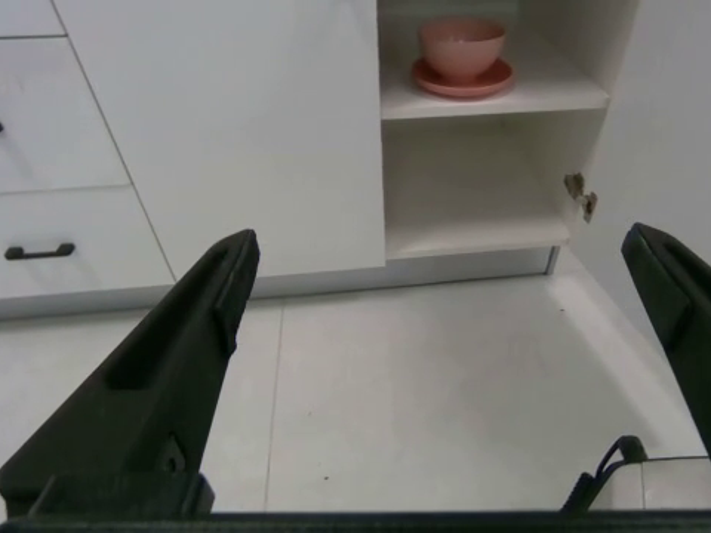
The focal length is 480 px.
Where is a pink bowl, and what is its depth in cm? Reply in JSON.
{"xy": [473, 52], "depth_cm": 74.7}
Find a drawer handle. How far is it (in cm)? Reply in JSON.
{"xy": [15, 253], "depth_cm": 78.2}
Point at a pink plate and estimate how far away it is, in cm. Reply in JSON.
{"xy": [495, 79], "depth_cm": 77.8}
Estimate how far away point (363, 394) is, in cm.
83.0
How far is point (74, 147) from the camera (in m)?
0.69
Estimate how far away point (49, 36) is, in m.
0.60
